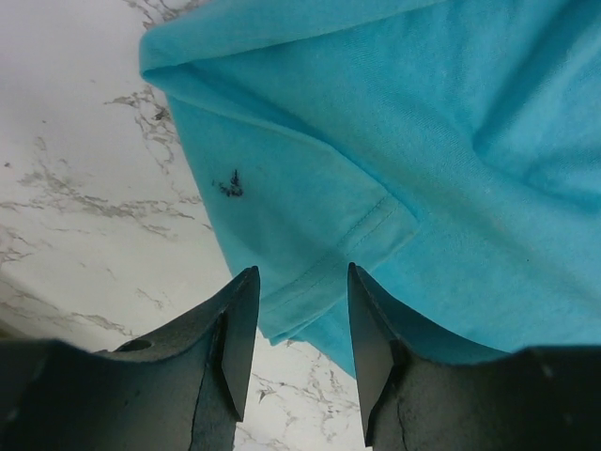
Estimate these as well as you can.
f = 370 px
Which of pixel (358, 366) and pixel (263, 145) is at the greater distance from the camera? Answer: Pixel (263, 145)
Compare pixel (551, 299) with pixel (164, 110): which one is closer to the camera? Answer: Pixel (164, 110)
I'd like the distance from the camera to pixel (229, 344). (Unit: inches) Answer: About 3.5 inches
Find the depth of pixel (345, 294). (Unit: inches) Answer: About 6.6 inches
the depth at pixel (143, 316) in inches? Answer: About 8.8 inches
